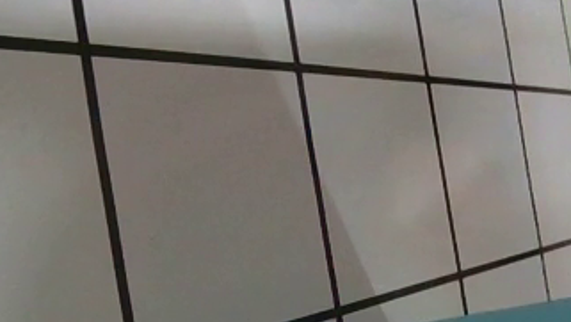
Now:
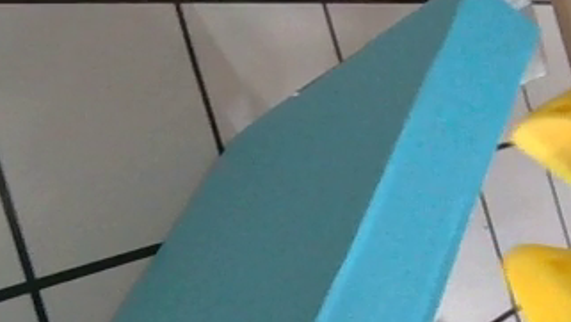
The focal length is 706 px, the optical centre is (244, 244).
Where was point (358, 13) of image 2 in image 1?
[456, 96]
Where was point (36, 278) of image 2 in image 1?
out of view
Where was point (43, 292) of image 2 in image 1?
out of view
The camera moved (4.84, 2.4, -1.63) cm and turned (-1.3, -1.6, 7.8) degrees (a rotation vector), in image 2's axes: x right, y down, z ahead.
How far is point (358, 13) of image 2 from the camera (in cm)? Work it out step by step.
In image 1: (456, 96)
Lens distortion: small
Corrected for the turn = (456, 96) rotated by (1.3, 1.6, -7.8) degrees = (455, 49)
Parallax in x = 455 − 358 = 97 px
Pixels from centre = 455 − 244 = 211 px
Depth = (focal length × move right − pixels from centre × move ahead) / parallax = (706 × 4.84 − 211 × (-1.63)) / 97 = (3417.04 − (-343.93)) / 97 = 3760.97 / 97 = 38.8 cm
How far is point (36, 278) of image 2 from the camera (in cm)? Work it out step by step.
In image 1: out of view, so can't triangulate
Estimated depth ≈ 23.6 cm
